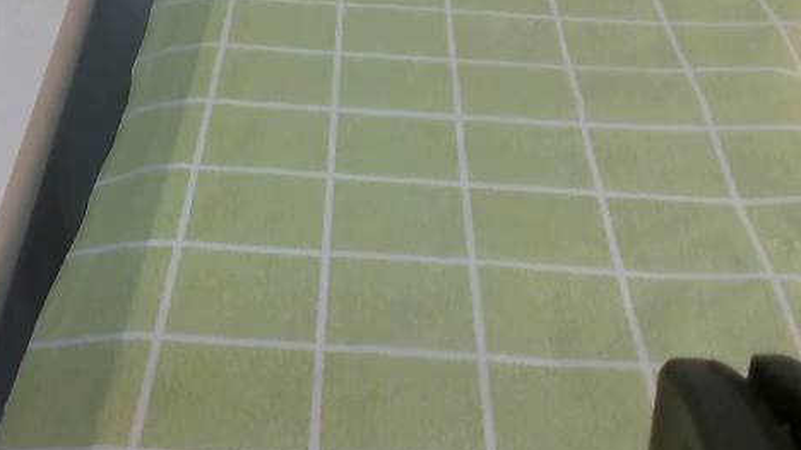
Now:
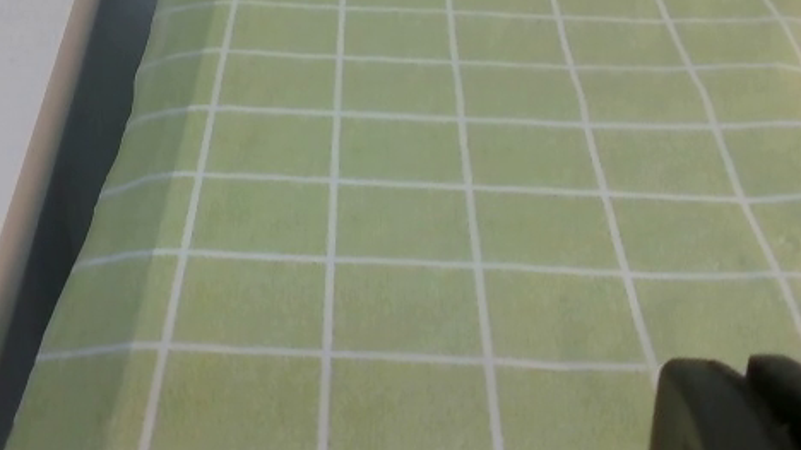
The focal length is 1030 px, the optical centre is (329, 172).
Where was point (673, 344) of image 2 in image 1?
[667, 343]
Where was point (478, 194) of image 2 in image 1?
[474, 191]
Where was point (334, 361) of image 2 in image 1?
[327, 355]
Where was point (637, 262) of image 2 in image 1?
[632, 262]
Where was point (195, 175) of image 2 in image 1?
[192, 167]
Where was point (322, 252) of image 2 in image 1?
[317, 246]
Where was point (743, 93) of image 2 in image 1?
[740, 96]
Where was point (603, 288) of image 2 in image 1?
[597, 287]
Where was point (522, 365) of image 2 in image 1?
[516, 362]
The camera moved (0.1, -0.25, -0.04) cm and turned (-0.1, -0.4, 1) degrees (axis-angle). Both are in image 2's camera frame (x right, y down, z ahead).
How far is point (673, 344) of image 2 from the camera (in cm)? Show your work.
Match in image 1: (667, 343)
Lens distortion: small
With the camera's turn undone = (667, 343) rotated by (0.1, 0.4, -1) degrees = (678, 336)
Disparity in y = 336 - 344 = -8 px, too small to triangulate
Depth ≈ 31.8 cm
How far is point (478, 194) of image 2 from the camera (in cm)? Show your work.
Match in image 1: (474, 191)
Lens distortion: small
With the camera's turn undone = (474, 191) rotated by (0.1, 0.4, -1) degrees = (482, 187)
Disparity in y = 187 - 194 = -7 px, too small to triangulate
Depth ≈ 36.9 cm
